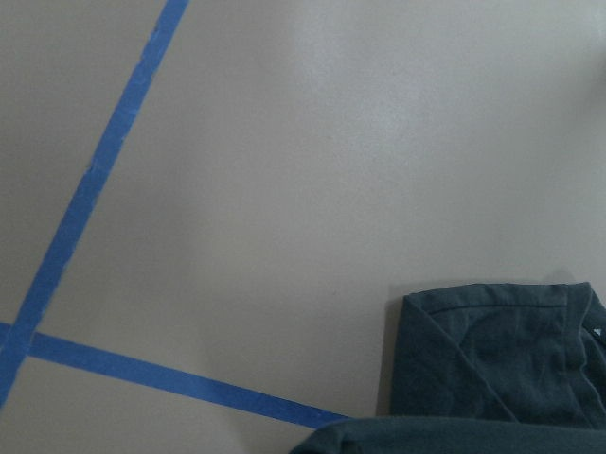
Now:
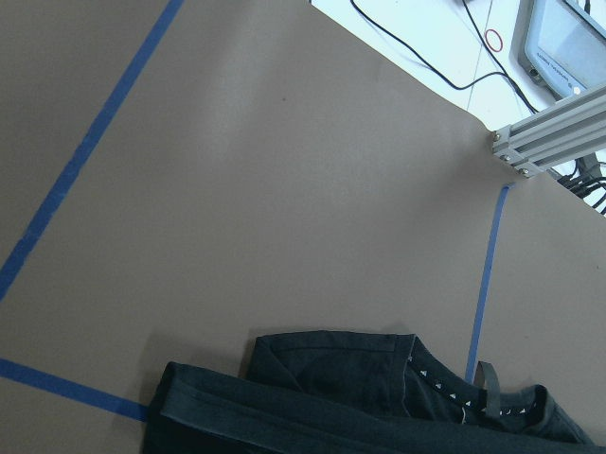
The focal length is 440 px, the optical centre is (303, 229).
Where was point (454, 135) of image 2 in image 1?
[592, 32]
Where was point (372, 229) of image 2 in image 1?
[518, 150]
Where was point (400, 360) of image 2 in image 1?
[574, 317]
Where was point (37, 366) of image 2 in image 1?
[127, 351]
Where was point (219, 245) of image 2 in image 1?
[340, 176]
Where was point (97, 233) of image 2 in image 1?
[185, 163]
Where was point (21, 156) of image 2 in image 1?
[72, 58]
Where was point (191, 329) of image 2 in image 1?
[319, 290]
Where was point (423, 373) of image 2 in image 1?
[597, 331]
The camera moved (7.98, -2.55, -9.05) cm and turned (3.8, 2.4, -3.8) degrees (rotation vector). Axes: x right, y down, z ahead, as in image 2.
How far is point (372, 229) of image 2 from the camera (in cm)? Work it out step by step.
Match in image 1: (518, 150)
Lens distortion: small
With the camera's turn undone = (518, 150) rotated by (-3.8, -2.4, 3.8) degrees = (498, 194)
Shift in x = 498 - 372 = 126 px
Pixels from centre = 498 - 303 = 195 px
Depth = (focal length * move right - pixels from centre * move ahead) / shift = (440 * 7.98 - 195 * (-9.05)) / 126 = (3511.2 - (-1764.75)) / 126 = 5275.95 / 126 = 41.9 cm
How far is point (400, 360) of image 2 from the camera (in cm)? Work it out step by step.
Match in image 1: (574, 317)
Lens distortion: small
With the camera's turn undone = (574, 317) rotated by (-3.8, -2.4, 3.8) degrees = (546, 362)
Shift in x = 546 - 400 = 146 px
Pixels from centre = 546 - 303 = 243 px
Depth = (focal length * move right - pixels from centre * move ahead) / shift = (440 * 7.98 - 243 * (-9.05)) / 146 = (3511.2 - (-2199.15)) / 146 = 5710.35 / 146 = 39.1 cm
